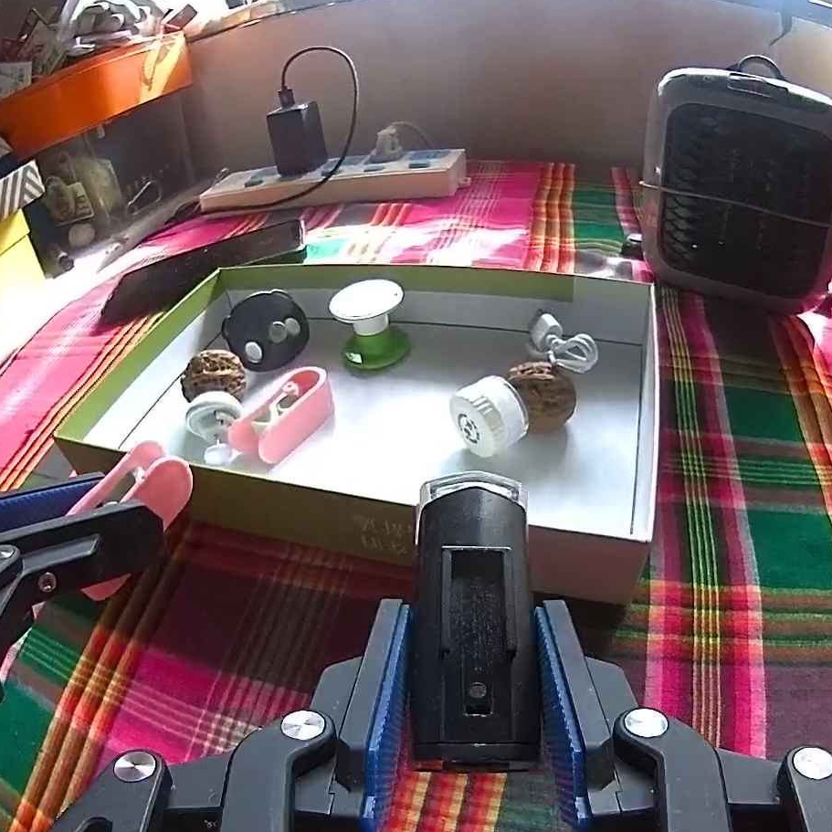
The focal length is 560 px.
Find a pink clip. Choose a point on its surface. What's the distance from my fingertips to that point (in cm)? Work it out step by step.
Where the fingertips would meet: at (471, 630), depth: about 12.9 cm
Pink clip: at (295, 409), depth: about 22.3 cm
Ahead = object depth - fingertip depth = 22.3 - 12.9 = 9.4 cm
Right of the fingertips: about -7.2 cm
Down from the fingertips: about -6.4 cm
Total distance = sqrt(ahead^2 + right^2 + down^2) = sqrt(9.4^2 + (-7.2)^2 + (-6.4)^2) = 13.5 cm
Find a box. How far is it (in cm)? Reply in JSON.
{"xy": [599, 545], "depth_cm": 15.1}
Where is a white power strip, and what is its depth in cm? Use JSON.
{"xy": [422, 173], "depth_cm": 42.1}
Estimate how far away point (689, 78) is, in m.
0.221
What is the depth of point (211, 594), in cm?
18.6
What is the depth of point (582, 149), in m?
0.514
